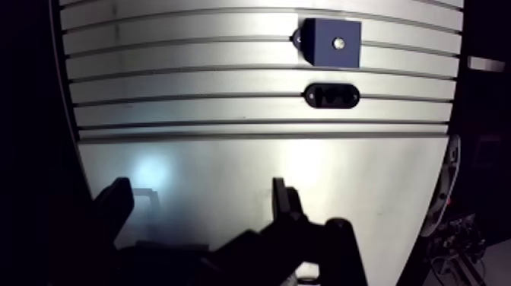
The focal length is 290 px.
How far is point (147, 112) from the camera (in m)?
0.516
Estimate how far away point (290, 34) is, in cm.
46.3
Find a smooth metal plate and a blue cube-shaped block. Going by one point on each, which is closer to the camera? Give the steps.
Smooth metal plate: at (270, 108), depth ≈ 51.9 cm
Blue cube-shaped block: at (331, 39), depth ≈ 40.1 cm
Compare the depths: 40.1 < 51.9
Closer: blue cube-shaped block
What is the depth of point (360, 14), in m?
0.451
